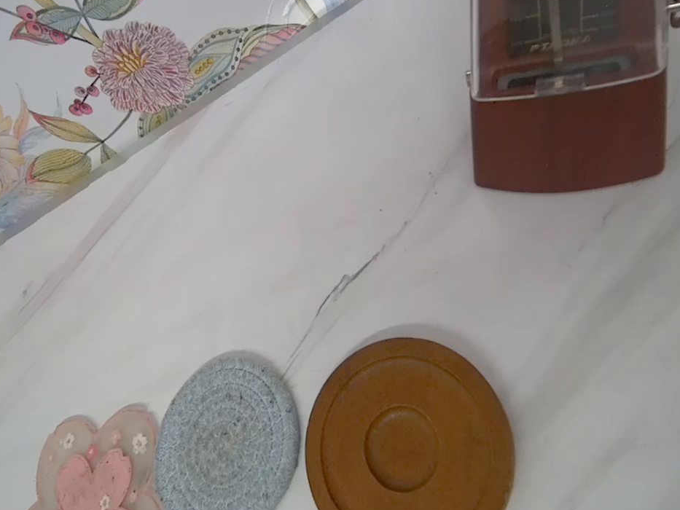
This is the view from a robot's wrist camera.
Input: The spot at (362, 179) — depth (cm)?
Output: 34 cm
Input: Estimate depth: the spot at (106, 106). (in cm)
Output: 48 cm
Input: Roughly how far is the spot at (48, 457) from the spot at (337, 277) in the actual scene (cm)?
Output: 26 cm
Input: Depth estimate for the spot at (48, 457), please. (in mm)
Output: 354 mm
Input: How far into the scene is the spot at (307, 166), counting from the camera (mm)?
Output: 367 mm
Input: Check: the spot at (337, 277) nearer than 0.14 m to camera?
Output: no
